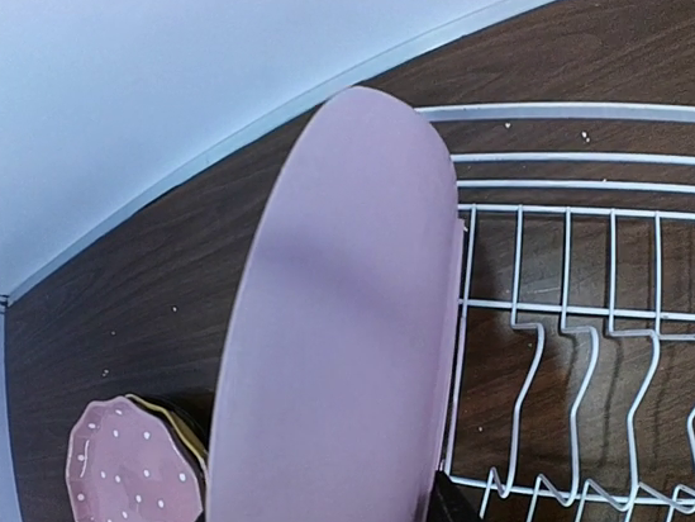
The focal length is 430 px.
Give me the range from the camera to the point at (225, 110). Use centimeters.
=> 39.8 cm.
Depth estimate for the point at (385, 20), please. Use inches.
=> 13.2 in.
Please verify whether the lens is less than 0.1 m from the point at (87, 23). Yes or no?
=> No.
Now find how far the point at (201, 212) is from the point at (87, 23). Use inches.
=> 8.4 in.
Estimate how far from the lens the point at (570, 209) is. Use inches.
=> 10.3 in.
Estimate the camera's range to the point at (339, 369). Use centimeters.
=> 6.6 cm.
